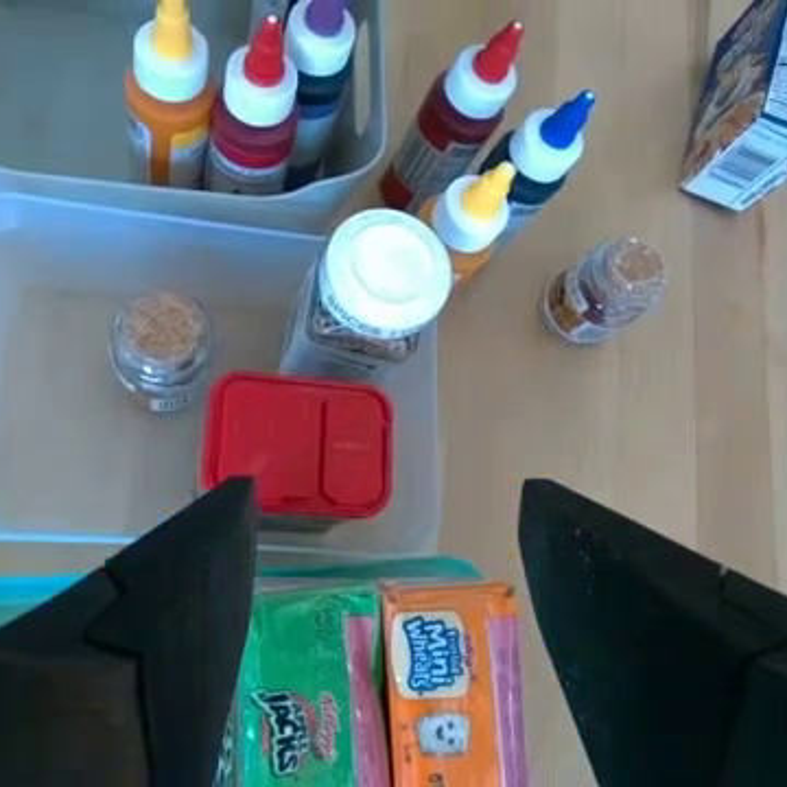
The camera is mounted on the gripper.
(1) Give your best guess for how wide the small spice jar located at (x=160, y=342) is.
[1] 3.7 centimetres
[2] 2.2 centimetres
Solution: [1]
(2) What's the depth to the red-lidded jar located at (x=300, y=429)?
[1] 88.6 centimetres
[2] 46.6 centimetres
[3] 12.9 centimetres
[4] 24.5 centimetres
Solution: [4]
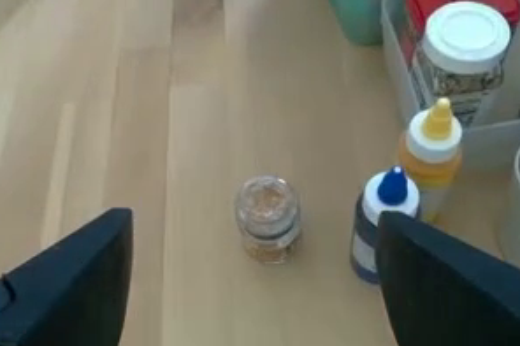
(3) Give your best guess for how wide the tiny jar located at (x=267, y=206) is.
[1] 1.9 centimetres
[2] 3.8 centimetres
[3] 0.9 centimetres
[4] 7.8 centimetres
Solution: [2]
(4) What's the depth to the yellow bottle located at (x=431, y=137)?
[1] 30.2 centimetres
[2] 63.3 centimetres
[3] 132.8 centimetres
Solution: [1]
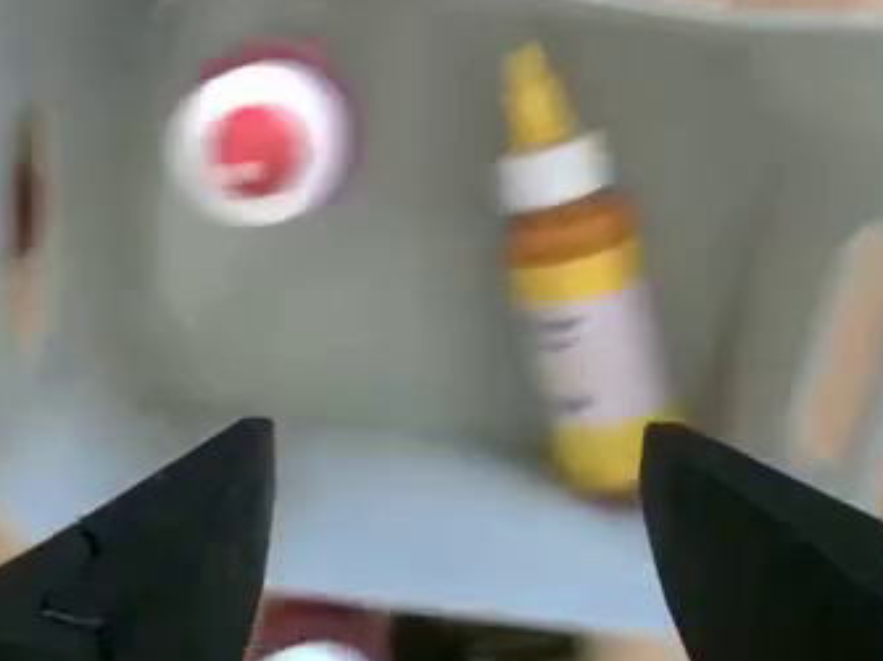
(5) Give your best guess for how wide the yellow-tipped sauce bottle located at (x=570, y=251) is.
[1] 5.3 centimetres
[2] 2.1 centimetres
[3] 1.3 centimetres
[4] 3.3 centimetres
Solution: [4]
(6) What's the depth to the yellow-tipped sauce bottle located at (x=570, y=251)?
[1] 12.8 centimetres
[2] 4.6 centimetres
[3] 7.6 centimetres
[4] 21.5 centimetres
Solution: [4]
